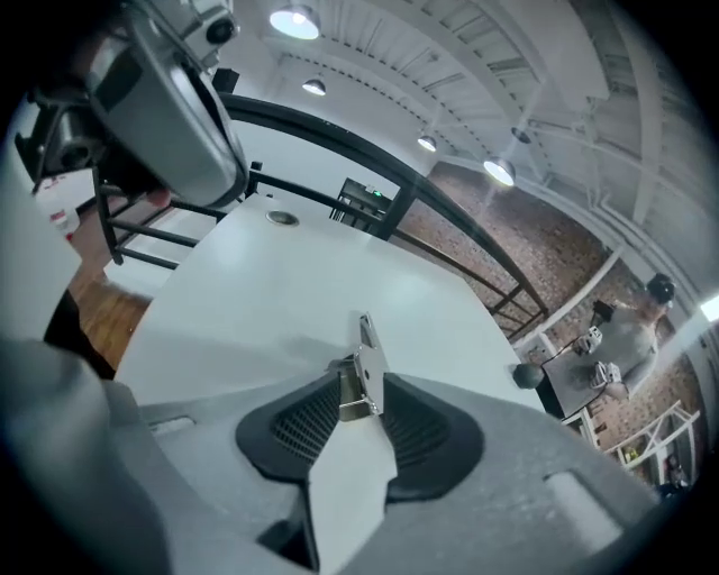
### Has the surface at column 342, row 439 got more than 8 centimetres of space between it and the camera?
Yep

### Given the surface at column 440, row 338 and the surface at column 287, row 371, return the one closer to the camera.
The surface at column 287, row 371

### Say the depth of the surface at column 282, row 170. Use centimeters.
About 424.6 centimetres

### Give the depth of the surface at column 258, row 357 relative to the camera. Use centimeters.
About 12.8 centimetres

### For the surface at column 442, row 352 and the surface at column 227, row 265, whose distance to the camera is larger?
The surface at column 442, row 352

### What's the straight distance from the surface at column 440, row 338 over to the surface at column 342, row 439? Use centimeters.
About 23.1 centimetres

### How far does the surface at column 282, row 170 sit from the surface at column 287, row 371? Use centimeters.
About 598.2 centimetres

